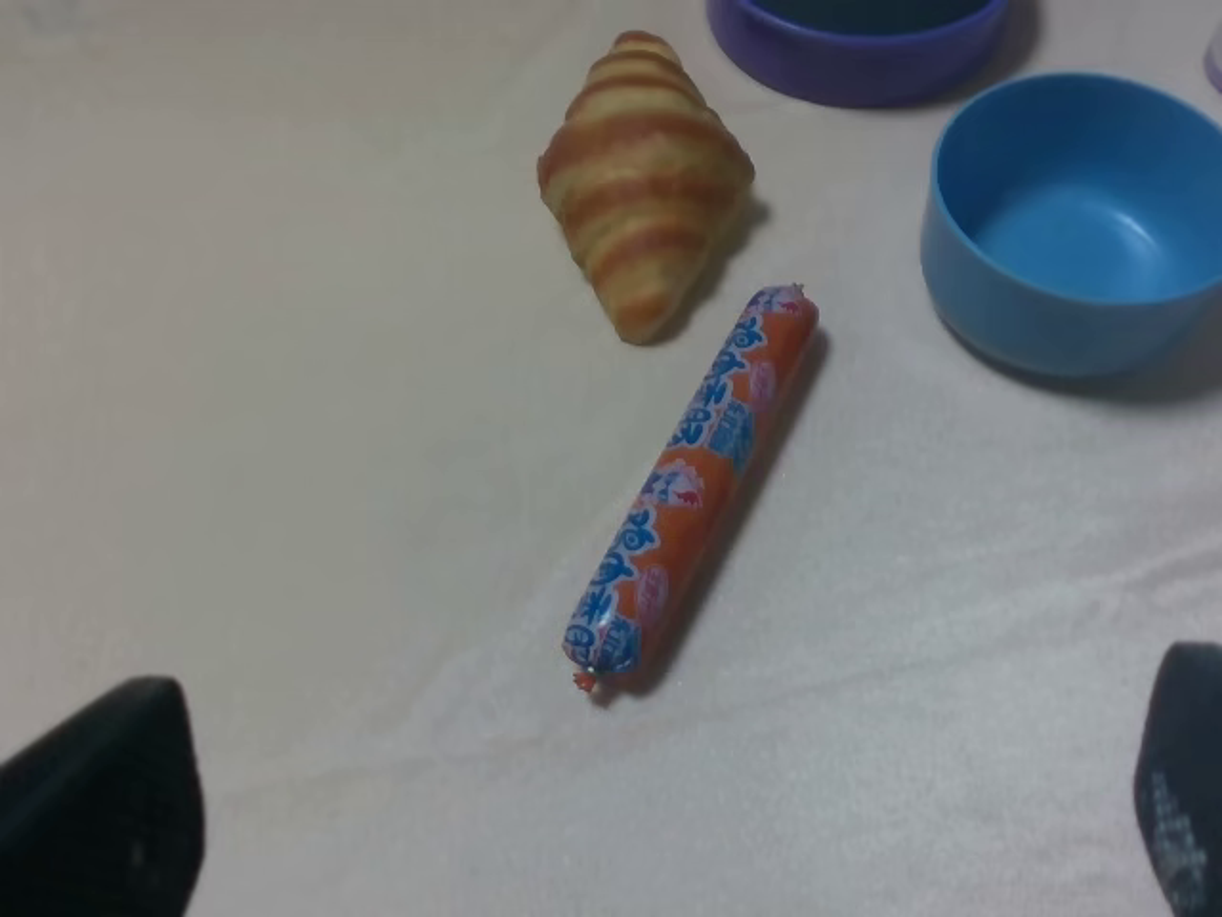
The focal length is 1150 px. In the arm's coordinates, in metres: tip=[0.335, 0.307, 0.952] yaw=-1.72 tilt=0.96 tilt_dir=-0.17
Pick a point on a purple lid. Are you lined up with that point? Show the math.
Purple lid: pixel (850, 71)
Where the gripper would land if lowered vertically: below the image
Offset right in the image ≈ 0.104 m
Offset up in the image ≈ 0.365 m
Image right, in the arm's axes = (cos(yaw), sin(yaw)) = (cos(-1.72), sin(-1.72)) = (-0.149, -0.989)
Image up, in the arm's axes = (-sin(yaw), cos(yaw)) = (0.989, -0.149)
Move = offset right · image right + offset up · image up = 0.104 · (-0.149, -0.989) + 0.365 · (0.989, -0.149) = (0.345, -0.157) m
Target = tip + move = (0.335, 0.307) + (0.345, -0.157) = (0.680, 0.150) m
Distance to move = √(0.345² + (-0.157)²) = 0.379 m
Lined up (within 0.02 m)? 0.379 ≥ 0.02, so no
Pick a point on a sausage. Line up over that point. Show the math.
Sausage: pixel (631, 602)
Where the gripper would land if lowered vertically: below the image
Offset right in the image ≈ 0.007 m
Offset up in the image ≈ 0.114 m
Image right, in the arm's axes = (cos(yaw), sin(yaw)) = (cos(-1.72), sin(-1.72)) = (-0.149, -0.989)
Image up, in the arm's axes = (-sin(yaw), cos(yaw)) = (0.989, -0.149)
Move = offset right · image right + offset up · image up = 0.007 · (-0.149, -0.989) + 0.114 · (0.989, -0.149) = (0.112, -0.024) m
Target = tip + move = (0.335, 0.307) + (0.112, -0.024) = (0.447, 0.283) m
Distance to move = √(0.112² + (-0.024)²) = 0.115 m
Lined up already (within 0.02 m)? 0.115 ≥ 0.02, so no
